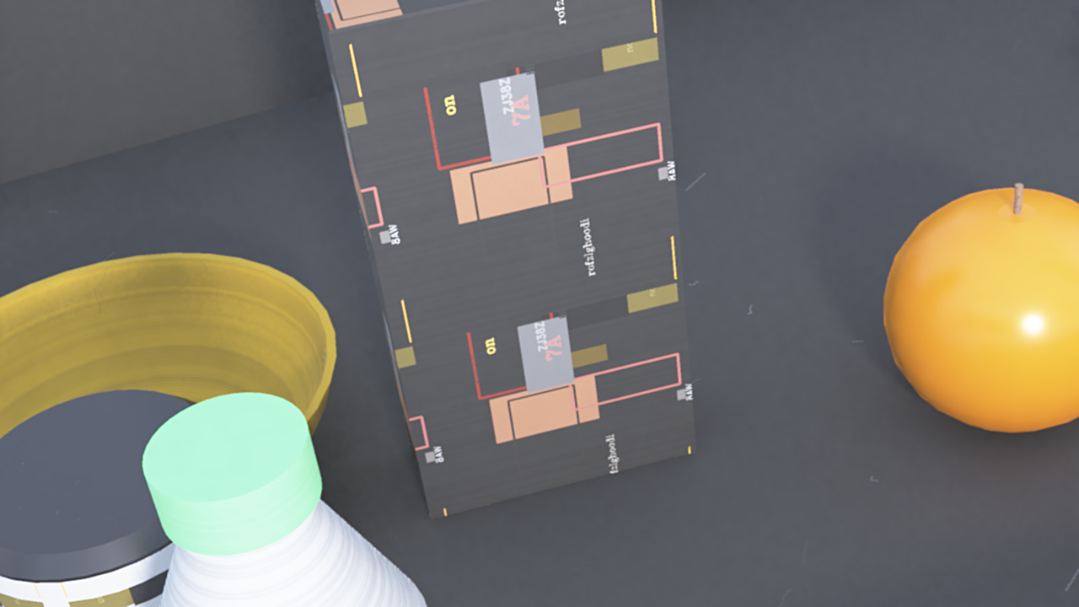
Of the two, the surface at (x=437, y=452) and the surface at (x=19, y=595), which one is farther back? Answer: The surface at (x=437, y=452)
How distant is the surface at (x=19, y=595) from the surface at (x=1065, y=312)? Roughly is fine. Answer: 309 millimeters
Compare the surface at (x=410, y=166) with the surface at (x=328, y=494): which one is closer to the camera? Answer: The surface at (x=410, y=166)
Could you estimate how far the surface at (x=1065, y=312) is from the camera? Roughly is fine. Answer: 483 millimeters
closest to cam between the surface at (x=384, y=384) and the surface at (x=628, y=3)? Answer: The surface at (x=628, y=3)
